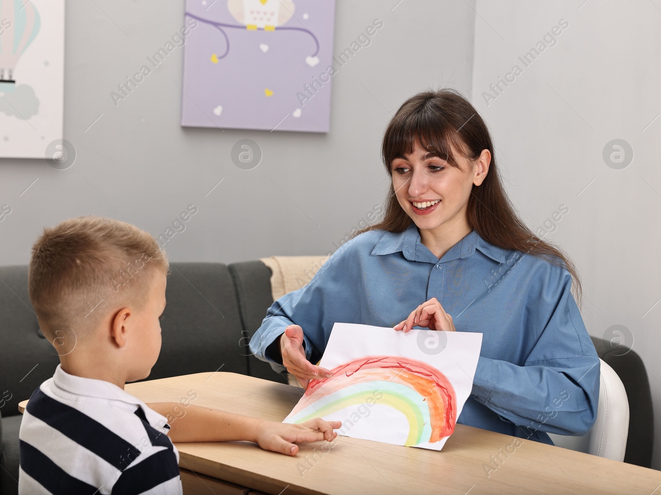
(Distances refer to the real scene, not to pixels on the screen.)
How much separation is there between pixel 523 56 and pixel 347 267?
165 cm

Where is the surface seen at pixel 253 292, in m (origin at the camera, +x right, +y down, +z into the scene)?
(-0.31, 0.18, 2.73)

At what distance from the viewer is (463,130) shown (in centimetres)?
147

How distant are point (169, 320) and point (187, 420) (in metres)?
1.46

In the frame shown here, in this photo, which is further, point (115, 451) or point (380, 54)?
point (380, 54)

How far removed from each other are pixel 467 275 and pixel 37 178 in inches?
74.0

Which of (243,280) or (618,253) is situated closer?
(618,253)

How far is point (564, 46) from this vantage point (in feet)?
8.23

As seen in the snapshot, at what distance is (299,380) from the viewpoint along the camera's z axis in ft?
4.50

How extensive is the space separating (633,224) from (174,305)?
1.65 metres

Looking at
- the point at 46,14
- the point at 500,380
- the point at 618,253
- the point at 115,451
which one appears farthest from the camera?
the point at 46,14

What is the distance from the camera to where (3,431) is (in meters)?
2.06

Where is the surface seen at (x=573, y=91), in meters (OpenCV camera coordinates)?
(0.89, -0.57, 2.44)

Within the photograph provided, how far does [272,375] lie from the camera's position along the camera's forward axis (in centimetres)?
274

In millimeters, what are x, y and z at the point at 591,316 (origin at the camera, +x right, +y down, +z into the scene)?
(909, 240, 2330)

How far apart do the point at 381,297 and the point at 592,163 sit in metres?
1.19

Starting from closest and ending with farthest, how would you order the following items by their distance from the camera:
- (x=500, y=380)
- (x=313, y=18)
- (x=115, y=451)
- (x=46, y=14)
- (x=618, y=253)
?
(x=115, y=451), (x=500, y=380), (x=618, y=253), (x=46, y=14), (x=313, y=18)

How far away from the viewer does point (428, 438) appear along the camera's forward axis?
112 cm

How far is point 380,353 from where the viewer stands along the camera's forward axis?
128 cm

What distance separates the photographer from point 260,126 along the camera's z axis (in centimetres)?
299

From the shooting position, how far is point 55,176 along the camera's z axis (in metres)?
2.65

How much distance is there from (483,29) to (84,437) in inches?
115

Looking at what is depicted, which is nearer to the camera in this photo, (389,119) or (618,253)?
(618,253)
